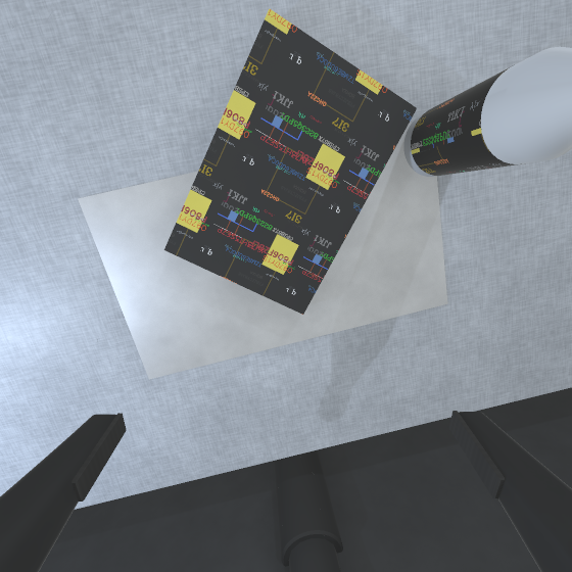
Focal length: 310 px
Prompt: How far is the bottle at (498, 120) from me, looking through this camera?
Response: Approximately 20.6 centimeters.

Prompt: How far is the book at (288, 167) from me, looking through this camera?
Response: Approximately 30.2 centimeters.

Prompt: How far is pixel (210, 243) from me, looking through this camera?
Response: Approximately 31.3 centimeters.

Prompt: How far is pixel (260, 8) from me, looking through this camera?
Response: Approximately 29.0 centimeters.

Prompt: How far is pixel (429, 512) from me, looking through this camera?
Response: Approximately 47.8 centimeters.

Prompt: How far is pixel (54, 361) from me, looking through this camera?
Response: Approximately 35.7 centimeters.

